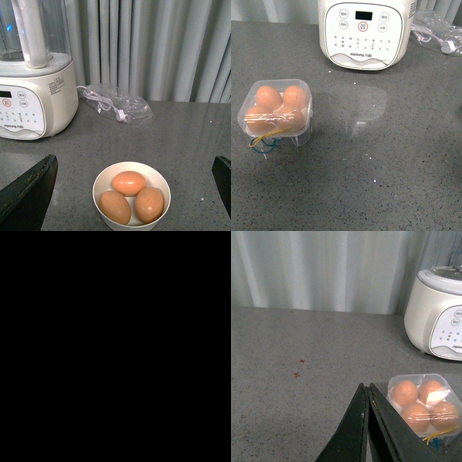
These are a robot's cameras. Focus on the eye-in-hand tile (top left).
Tell me the distance from the camera to the spot at pixel (151, 212).
roughly 268mm
Depth of the round white bowl seen at (97, 185) from the viewer?
roughly 302mm
Checking: how far is the egg seen at (129, 182) from my camera right now?
roughly 306mm
Does the camera see the spot at pixel (186, 33) at a greater distance than the spot at pixel (22, 46)?
yes
What is the distance between the spot at pixel (151, 212) and the egg seen at (129, 182), measured point to point?
roughly 56mm
Compute the depth of the spot at pixel (195, 146) in camera coordinates.
roughly 458mm
